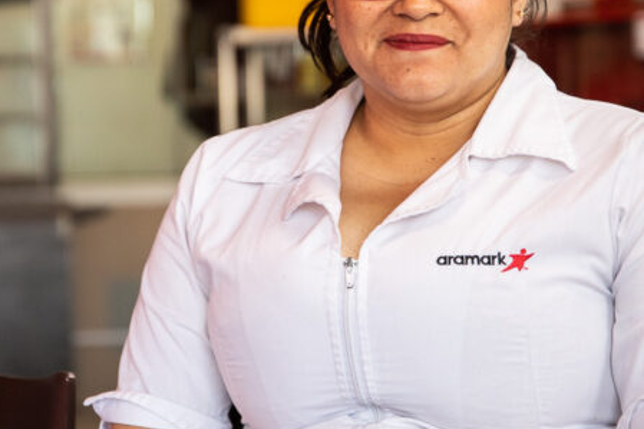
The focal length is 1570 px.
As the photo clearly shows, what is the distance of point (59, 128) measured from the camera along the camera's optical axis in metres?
9.69

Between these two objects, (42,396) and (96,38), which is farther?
(96,38)

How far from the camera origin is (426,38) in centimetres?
181

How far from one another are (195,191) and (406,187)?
26cm

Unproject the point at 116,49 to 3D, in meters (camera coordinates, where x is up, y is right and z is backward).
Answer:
(1.02, -1.27, -9.66)

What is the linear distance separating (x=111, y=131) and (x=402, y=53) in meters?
8.04

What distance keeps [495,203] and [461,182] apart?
0.04 metres

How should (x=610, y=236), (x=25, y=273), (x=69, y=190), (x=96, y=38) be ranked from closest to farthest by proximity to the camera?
(x=610, y=236) < (x=25, y=273) < (x=69, y=190) < (x=96, y=38)

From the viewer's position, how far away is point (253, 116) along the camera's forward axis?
26.6 feet

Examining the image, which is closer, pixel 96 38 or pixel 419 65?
pixel 419 65

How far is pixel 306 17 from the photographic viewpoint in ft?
6.88

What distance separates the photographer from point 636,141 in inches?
67.8

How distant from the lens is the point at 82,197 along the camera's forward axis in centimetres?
726

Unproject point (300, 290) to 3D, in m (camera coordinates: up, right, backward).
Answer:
(-0.08, -0.02, -1.75)

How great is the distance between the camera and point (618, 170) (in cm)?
170

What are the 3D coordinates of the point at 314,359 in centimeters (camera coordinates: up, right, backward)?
(-16, -1, -175)

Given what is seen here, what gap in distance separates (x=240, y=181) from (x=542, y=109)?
14.7 inches

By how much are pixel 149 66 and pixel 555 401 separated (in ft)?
27.0

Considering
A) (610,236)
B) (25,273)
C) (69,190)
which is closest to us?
(610,236)

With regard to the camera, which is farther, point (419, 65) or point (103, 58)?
point (103, 58)

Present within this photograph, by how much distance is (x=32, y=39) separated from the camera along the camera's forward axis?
7.36 meters

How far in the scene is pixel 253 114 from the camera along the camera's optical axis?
26.6 feet

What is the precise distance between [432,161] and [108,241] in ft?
18.4
